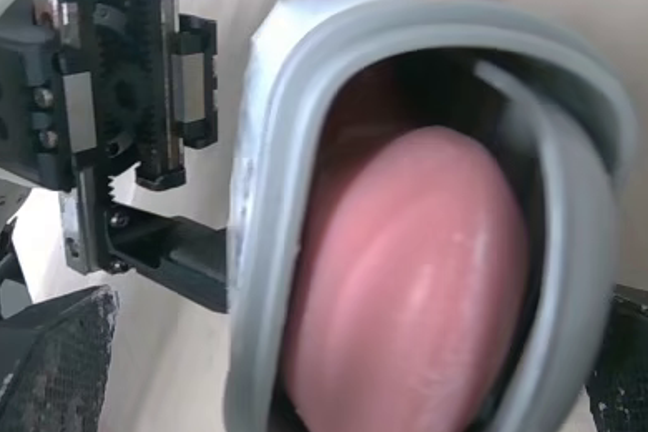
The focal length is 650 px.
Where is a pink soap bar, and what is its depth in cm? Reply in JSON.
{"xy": [409, 304], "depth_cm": 6.2}
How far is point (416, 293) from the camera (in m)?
0.062
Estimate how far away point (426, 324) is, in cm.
6.2
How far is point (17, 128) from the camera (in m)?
0.155
